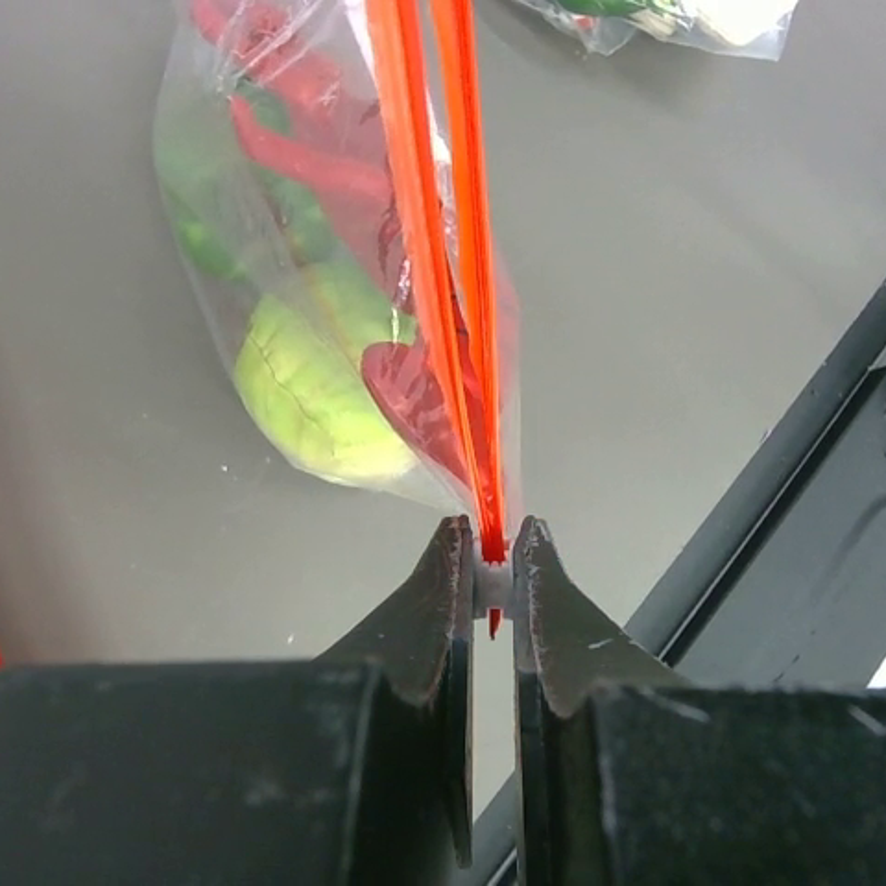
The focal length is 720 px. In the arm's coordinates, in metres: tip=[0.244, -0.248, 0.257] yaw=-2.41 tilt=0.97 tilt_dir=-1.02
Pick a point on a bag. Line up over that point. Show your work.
Bag: at (750, 28)
Where the gripper would land: (383, 513)
Gap right in the picture ≈ 0.179 m
Gap up in the picture ≈ 0.250 m
Picture right, in the arm's axes = (cos(yaw), sin(yaw)) = (cos(-2.41), sin(-2.41)) = (-0.744, -0.668)
Picture up, in the arm's axes = (-sin(yaw), cos(yaw)) = (0.668, -0.744)
Move = gap right × picture right + gap up × picture up = 0.179 × (-0.744, -0.668) + 0.250 × (0.668, -0.744) = (0.034, -0.306) m
New position = tip + move = (0.244, -0.248) + (0.034, -0.306) = (0.278, -0.554) m
Length of the move = √(0.034² + (-0.306)²) = 0.308 m
Lined up already (within 0.02 m)? 0.308 ≥ 0.02, so no
